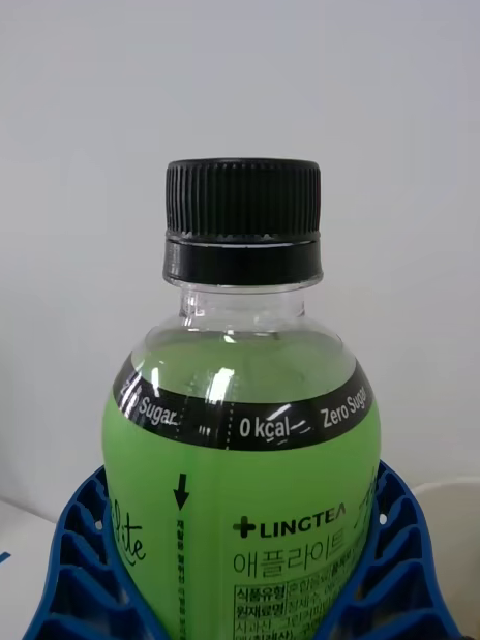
For the point at column 62, row 200 versus the point at column 380, row 146, closer to the camera is the point at column 380, row 146.
In this image, the depth of the point at column 426, row 113 is roughly 322 mm.
The camera is separated from the point at column 414, row 287 by 348 mm.
The point at column 341, row 248 is at a depth of 371 mm.
The estimated depth of the point at column 95, row 231 from the camera is 516 mm.
The depth of the point at column 383, row 25 is 325 mm.
